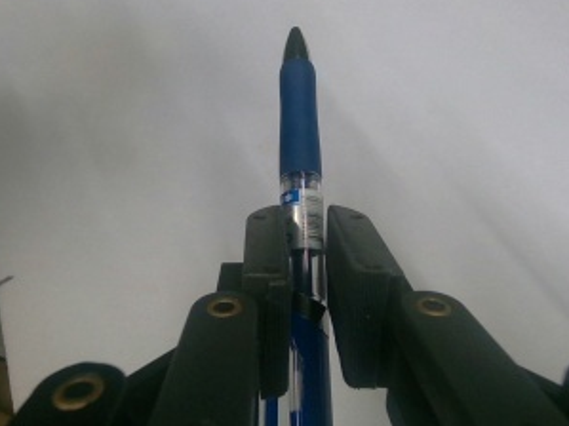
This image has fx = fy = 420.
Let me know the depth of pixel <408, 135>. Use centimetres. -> 18.9 cm
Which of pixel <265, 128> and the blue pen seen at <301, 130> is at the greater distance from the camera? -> pixel <265, 128>
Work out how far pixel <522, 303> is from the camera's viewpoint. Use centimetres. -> 15.4 cm
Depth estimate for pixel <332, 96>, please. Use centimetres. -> 20.3 cm
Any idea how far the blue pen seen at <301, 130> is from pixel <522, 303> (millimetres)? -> 112 mm
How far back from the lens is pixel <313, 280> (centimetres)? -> 9.0 cm
